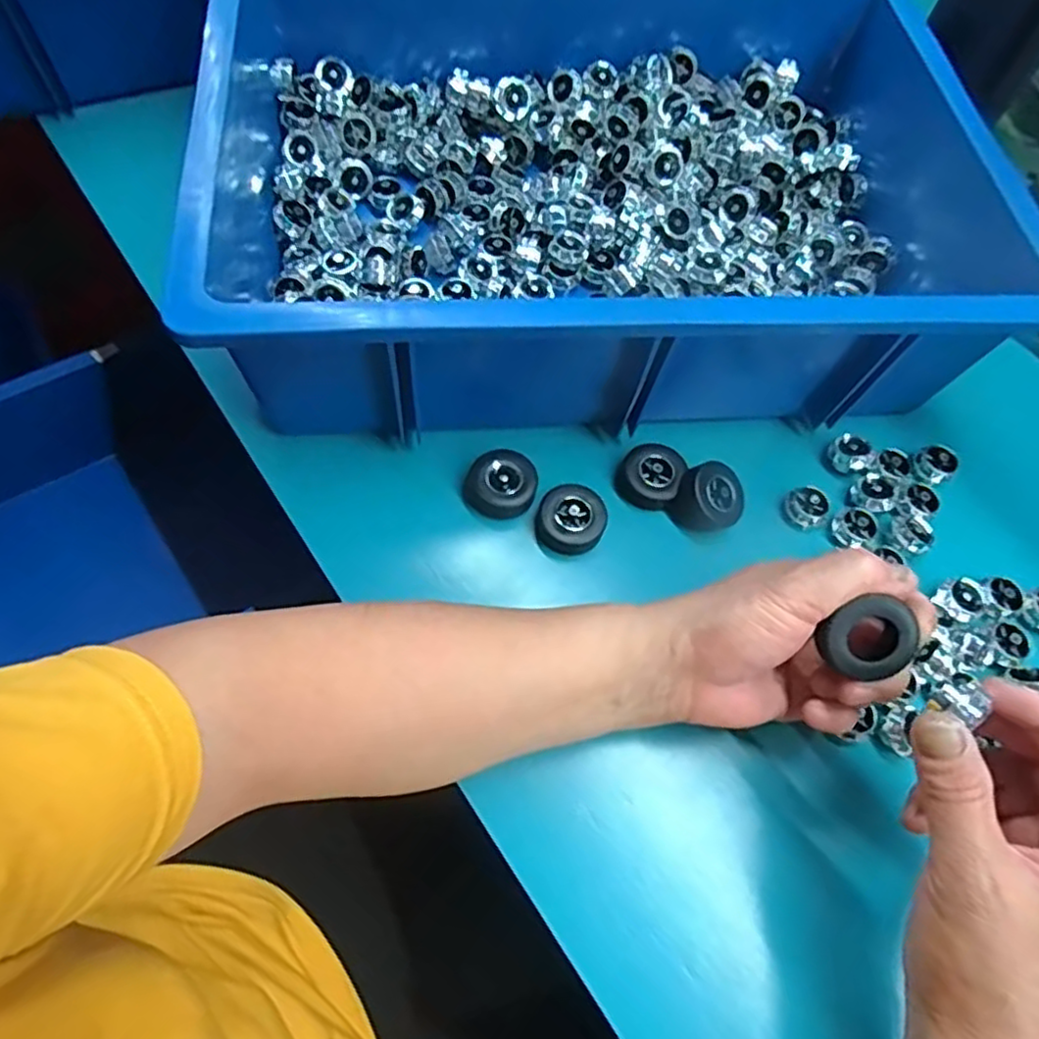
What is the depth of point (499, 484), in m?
0.367
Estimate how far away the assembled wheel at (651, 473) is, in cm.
38.7
